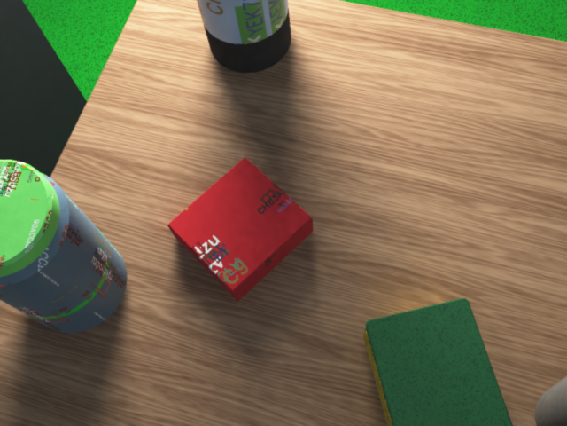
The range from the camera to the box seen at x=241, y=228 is 47 cm.
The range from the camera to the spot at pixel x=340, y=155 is 52 cm.
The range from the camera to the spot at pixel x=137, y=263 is 50 cm.
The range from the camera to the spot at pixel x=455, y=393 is 40 cm.
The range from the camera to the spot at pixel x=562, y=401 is 38 cm.
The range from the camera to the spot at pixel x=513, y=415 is 43 cm.
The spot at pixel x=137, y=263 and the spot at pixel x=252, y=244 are 10 cm apart.
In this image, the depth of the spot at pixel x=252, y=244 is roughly 47 cm.
